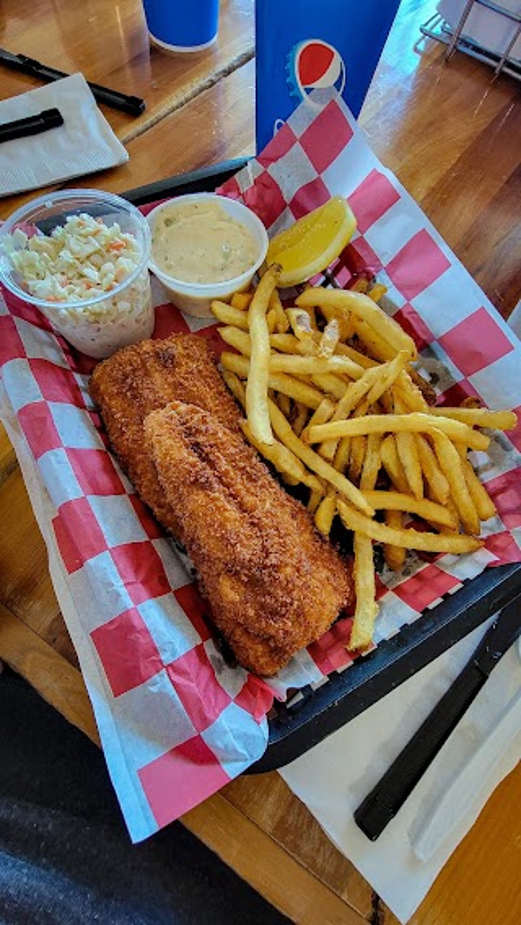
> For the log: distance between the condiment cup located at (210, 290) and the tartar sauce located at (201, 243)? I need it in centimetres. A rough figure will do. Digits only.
4
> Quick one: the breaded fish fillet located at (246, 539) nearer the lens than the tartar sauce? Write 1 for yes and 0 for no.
1
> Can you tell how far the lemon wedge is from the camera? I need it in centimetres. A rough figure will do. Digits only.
49
